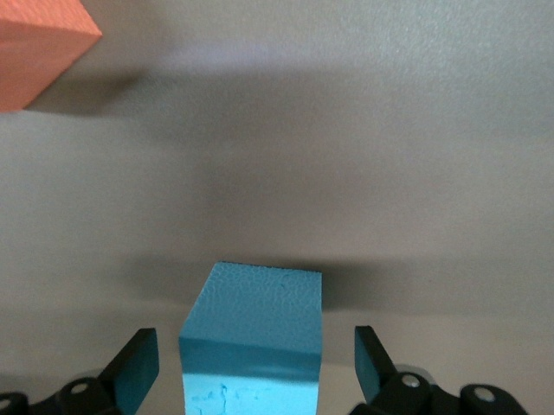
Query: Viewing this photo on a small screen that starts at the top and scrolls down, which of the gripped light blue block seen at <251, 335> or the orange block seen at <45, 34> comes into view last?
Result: the gripped light blue block
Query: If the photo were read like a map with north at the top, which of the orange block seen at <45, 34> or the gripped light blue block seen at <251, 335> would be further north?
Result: the orange block
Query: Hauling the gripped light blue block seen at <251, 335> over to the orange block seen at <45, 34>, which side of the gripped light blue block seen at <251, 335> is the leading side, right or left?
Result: left
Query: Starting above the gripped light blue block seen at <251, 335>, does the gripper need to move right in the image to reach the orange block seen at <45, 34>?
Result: no
